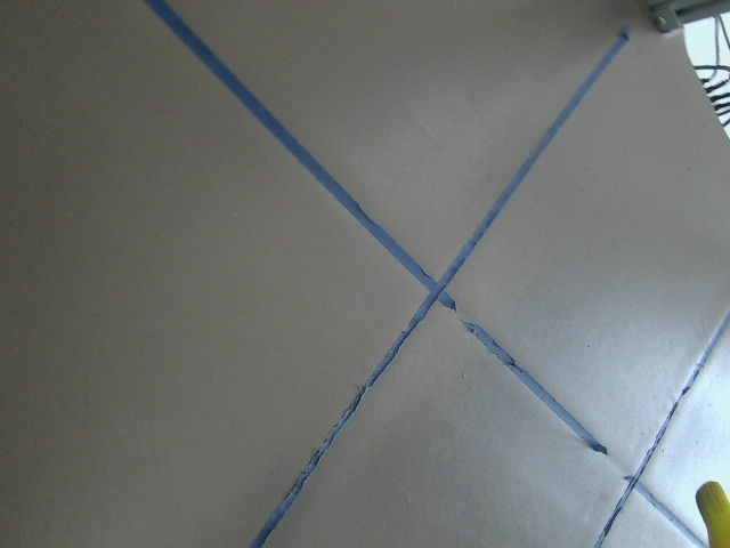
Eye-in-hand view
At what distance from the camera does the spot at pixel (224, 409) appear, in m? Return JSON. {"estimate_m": 0.400}
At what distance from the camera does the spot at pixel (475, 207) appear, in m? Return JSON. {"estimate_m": 0.485}
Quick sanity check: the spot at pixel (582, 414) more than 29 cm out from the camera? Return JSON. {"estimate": true}
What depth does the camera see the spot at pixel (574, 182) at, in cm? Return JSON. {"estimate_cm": 53.8}
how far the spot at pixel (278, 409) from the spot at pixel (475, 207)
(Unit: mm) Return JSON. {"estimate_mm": 247}
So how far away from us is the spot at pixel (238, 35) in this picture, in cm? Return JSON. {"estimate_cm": 37.3}
